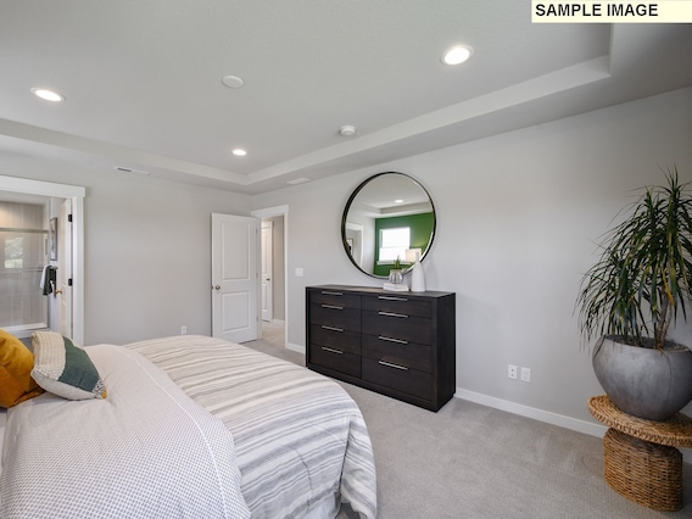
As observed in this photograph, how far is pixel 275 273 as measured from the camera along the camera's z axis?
6.41 m

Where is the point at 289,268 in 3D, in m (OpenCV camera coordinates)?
(-0.85, 0.13, 4.59)

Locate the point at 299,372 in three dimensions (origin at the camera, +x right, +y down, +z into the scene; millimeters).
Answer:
(-270, 635, 1747)

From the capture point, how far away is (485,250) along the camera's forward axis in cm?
286

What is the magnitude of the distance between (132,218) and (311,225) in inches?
88.5

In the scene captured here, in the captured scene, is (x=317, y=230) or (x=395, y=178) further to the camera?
(x=317, y=230)

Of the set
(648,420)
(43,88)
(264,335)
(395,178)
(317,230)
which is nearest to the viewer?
(648,420)

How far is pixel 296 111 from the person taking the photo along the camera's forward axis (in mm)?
2532

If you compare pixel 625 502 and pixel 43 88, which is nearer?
pixel 625 502

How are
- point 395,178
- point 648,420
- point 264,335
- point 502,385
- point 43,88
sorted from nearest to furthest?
point 648,420 < point 43,88 < point 502,385 < point 395,178 < point 264,335

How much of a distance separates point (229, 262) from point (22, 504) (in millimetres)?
4109

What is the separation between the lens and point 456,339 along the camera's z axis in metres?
3.01

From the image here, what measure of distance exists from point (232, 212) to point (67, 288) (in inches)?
88.4

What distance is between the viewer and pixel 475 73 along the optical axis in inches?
81.9

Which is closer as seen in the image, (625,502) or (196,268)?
(625,502)

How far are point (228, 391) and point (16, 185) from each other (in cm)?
343

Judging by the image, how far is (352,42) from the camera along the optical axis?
1.75 metres

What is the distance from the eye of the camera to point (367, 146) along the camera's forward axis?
10.0 ft

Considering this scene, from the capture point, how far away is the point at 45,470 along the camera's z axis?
0.83 metres

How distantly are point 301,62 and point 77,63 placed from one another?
1.38 metres

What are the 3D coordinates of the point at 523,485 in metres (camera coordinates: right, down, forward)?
(1.01, 1.29, 1.83)

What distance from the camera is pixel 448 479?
1.86 m

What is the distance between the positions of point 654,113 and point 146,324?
524 centimetres
